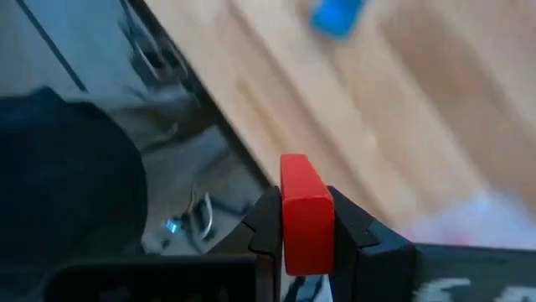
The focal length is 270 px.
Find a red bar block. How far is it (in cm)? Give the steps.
Pixel: (305, 209)
Endpoints: (281, 216), (334, 214)
Span in pixels = √((334 − 281)² + (216 − 214)²) = 53 px
True span ≈ 1.5 cm
Distance from the camera = focal length × true span / span in pixels = 270 × 1.5 / 53 = 7.6 cm
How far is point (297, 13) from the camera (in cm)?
25.2
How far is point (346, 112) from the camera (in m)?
0.260
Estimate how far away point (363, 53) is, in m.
0.238
